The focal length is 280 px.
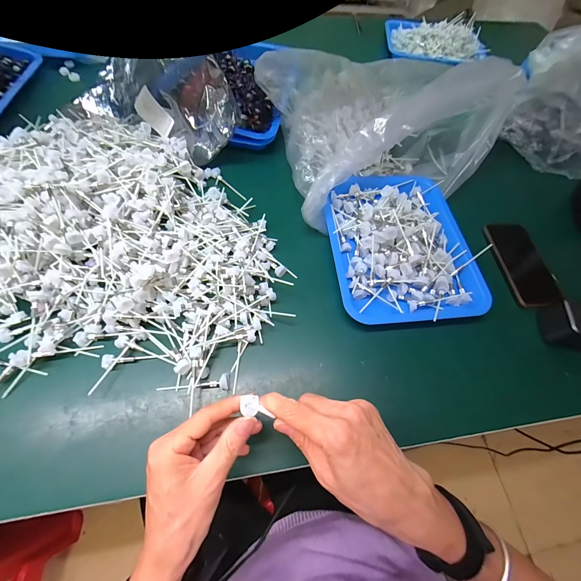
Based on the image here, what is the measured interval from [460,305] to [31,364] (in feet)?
1.975

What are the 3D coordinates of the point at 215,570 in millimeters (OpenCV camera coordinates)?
(-114, 425, 418)

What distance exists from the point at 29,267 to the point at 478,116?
770 mm

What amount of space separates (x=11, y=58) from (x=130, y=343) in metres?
0.785

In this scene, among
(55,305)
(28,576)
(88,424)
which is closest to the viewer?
(88,424)

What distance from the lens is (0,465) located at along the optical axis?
0.298 m

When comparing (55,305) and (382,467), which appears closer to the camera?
(382,467)

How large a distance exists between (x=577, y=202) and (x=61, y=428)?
0.938 m

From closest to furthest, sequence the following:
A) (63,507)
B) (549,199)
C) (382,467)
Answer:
(382,467) < (63,507) < (549,199)

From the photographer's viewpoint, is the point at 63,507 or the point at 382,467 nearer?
the point at 382,467

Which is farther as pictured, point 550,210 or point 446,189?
point 550,210

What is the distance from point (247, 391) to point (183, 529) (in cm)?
16.0

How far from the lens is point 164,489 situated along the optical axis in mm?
202

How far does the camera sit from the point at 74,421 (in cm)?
32.2

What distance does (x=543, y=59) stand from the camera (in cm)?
60.4

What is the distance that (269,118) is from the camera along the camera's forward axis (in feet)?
1.895

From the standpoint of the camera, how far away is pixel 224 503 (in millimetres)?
480

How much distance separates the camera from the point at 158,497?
0.200 meters

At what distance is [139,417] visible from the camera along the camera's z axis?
1.066ft

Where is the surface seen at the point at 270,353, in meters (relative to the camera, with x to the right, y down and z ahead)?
(-0.027, 0.087, 0.376)

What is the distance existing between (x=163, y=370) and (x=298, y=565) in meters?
0.270

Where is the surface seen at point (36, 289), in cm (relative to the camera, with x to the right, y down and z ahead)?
(-34.2, -0.1, 37.1)

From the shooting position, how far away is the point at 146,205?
0.430 meters
